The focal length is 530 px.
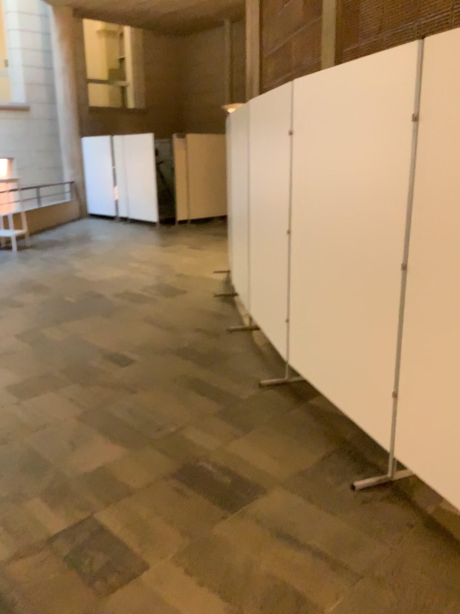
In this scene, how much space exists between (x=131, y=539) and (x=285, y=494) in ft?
2.37

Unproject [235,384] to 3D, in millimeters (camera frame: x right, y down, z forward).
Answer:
(41, 532, 3674)

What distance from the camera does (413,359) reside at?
2282 millimetres

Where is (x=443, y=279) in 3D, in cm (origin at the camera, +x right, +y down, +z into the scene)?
(84, -11, 210)

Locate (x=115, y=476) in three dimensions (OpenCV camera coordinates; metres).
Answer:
(-0.56, 0.84, 2.64)

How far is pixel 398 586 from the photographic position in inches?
76.8

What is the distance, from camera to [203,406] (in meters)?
3.35

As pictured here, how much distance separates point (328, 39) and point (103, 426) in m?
2.70

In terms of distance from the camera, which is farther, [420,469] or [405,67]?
[420,469]

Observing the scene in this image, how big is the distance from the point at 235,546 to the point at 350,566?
0.45m

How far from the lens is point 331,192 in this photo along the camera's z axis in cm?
284

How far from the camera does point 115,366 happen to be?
13.1ft

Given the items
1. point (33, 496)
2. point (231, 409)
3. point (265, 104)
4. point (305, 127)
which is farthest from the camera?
point (265, 104)

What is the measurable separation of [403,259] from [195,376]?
1.95 metres

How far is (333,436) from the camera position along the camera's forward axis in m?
2.98

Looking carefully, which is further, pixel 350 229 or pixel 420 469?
pixel 350 229

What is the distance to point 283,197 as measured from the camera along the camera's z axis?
3618 millimetres

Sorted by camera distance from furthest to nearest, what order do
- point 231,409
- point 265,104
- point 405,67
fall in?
point 265,104 > point 231,409 > point 405,67

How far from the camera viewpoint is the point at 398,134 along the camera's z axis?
2233 millimetres

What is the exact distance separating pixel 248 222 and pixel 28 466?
7.89 ft

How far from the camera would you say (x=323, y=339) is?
312 cm

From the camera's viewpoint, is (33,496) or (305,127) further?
(305,127)

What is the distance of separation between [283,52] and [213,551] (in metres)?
3.70
